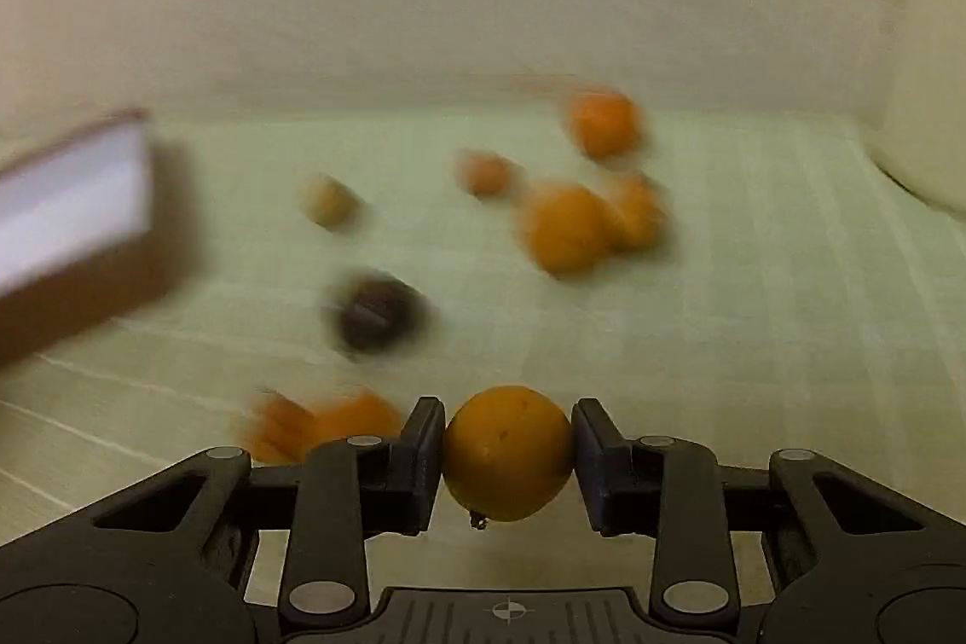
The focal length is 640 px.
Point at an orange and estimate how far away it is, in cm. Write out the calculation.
Position in the image: (507, 443)
Edge pixels: (507, 385), (507, 521)
Size in the image = 521 - 385 = 136 px
True size ≈ 2.8 cm
Distance = focal length × true size / size in the image = 640 × 2.8 / 136 = 13.2 cm
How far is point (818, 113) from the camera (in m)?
0.374
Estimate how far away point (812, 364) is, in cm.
21.9
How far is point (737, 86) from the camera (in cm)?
40.1
